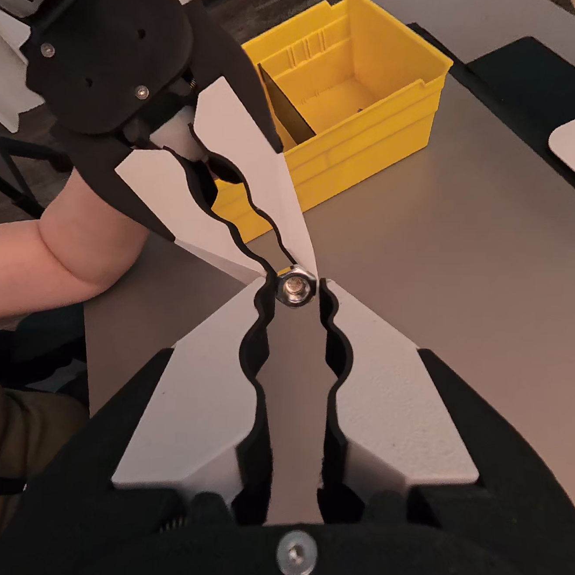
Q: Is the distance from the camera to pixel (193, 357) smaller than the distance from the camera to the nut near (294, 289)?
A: yep
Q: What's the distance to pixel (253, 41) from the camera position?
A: about 0.463 meters
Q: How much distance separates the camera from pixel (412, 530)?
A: about 0.049 meters
